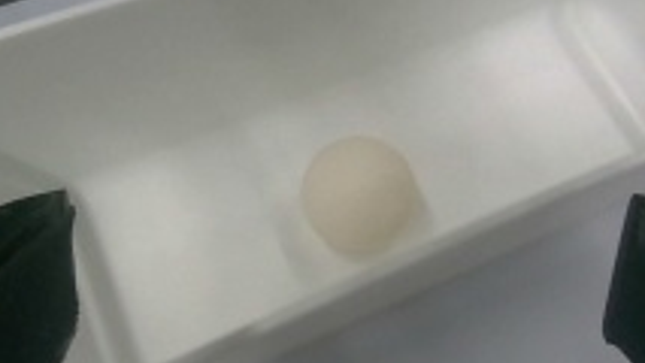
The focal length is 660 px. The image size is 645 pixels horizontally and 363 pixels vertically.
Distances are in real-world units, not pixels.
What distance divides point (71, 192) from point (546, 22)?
21.1cm

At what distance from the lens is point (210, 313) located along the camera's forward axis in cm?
23.4

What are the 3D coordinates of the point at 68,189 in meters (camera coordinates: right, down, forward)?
(-0.096, 0.003, 0.241)

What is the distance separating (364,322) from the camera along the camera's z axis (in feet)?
0.785

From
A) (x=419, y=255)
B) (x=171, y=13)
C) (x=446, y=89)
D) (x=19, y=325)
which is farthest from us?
(x=446, y=89)

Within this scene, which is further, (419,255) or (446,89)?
(446,89)

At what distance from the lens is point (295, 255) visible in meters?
0.245

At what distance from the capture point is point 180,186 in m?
0.252

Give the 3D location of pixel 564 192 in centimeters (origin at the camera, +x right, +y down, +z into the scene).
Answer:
(5.7, 0.3, 15.9)

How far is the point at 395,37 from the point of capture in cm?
25.6

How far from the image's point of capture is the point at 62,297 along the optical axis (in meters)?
0.081

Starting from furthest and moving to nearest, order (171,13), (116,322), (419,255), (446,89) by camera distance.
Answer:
(446,89)
(116,322)
(171,13)
(419,255)

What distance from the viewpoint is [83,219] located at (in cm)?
24.1

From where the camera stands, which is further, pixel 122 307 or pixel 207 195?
pixel 207 195

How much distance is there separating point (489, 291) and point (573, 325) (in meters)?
0.033

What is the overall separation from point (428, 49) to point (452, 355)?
123 millimetres

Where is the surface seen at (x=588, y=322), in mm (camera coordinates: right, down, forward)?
(97, 52, 248)

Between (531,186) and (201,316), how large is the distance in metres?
0.137

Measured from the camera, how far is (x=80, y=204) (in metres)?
0.242

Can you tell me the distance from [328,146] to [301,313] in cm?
13.0

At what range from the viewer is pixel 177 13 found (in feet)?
0.605

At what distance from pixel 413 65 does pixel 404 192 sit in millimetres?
56

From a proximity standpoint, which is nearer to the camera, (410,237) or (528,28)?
(410,237)
